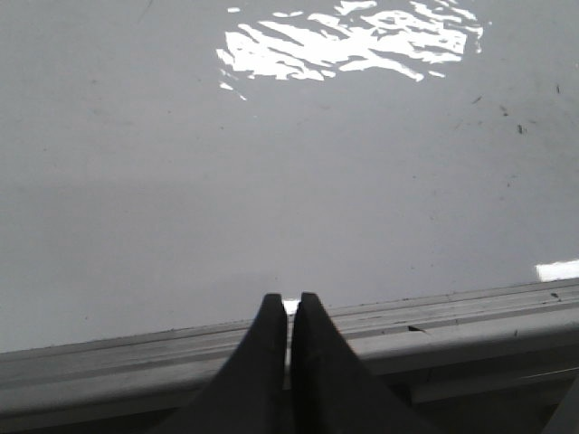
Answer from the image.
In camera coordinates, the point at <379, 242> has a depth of seven inches.
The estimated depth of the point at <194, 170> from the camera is seven inches.
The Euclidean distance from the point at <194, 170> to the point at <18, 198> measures three inches.
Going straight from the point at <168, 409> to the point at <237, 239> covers three inches.
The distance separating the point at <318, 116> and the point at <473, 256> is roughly four inches.
